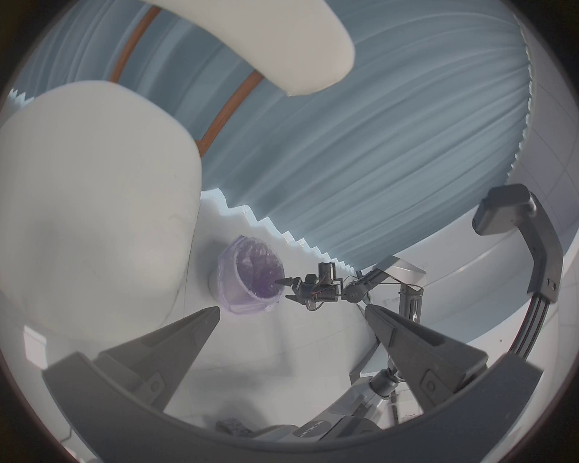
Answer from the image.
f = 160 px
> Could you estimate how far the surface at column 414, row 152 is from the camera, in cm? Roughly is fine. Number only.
66
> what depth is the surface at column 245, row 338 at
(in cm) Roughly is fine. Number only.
55
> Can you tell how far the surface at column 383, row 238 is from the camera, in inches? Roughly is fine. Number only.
58
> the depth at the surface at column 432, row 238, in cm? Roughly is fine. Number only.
167
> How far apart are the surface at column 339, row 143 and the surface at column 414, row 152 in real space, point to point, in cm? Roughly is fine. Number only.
46
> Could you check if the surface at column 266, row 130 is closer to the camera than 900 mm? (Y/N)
Y.
